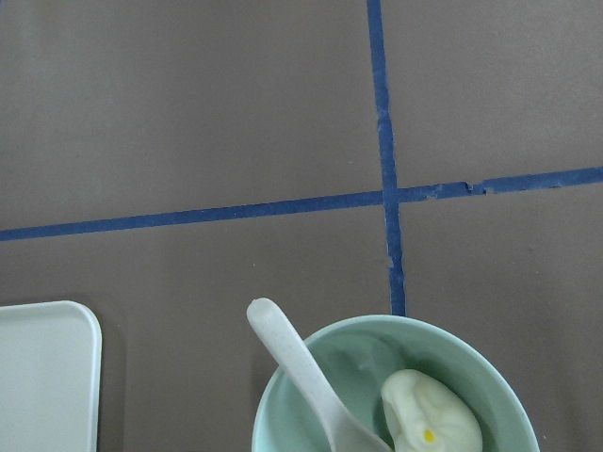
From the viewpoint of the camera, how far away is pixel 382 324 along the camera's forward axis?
0.225 metres

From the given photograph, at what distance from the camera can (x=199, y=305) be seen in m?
0.317

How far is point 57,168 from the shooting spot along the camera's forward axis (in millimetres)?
386

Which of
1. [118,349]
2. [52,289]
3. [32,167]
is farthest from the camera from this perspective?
[32,167]

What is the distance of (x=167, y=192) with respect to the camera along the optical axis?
0.346 m

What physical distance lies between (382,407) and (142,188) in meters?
0.244

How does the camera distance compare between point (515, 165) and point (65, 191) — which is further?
point (65, 191)

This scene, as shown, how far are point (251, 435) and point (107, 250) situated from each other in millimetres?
182

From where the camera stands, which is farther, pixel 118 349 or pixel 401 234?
pixel 118 349

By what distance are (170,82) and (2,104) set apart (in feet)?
0.626

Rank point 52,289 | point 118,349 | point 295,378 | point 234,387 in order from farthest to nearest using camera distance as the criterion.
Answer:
point 52,289
point 118,349
point 234,387
point 295,378

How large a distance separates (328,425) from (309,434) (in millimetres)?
13

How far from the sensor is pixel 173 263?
33.0cm

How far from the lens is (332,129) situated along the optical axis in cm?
31.7

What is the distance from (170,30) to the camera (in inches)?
15.11

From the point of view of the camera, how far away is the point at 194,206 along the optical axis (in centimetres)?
33.6

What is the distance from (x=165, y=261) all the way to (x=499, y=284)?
235 millimetres

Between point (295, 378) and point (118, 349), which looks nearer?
point (295, 378)

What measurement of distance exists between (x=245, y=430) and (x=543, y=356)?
189 mm

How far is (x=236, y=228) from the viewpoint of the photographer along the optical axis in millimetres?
322

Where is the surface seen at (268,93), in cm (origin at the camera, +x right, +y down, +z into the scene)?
(-2.7, -10.2, 33.9)

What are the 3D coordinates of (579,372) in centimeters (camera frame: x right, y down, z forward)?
(15.4, 8.2, 24.1)

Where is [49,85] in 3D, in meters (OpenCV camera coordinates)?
(-0.241, -0.133, 0.413)
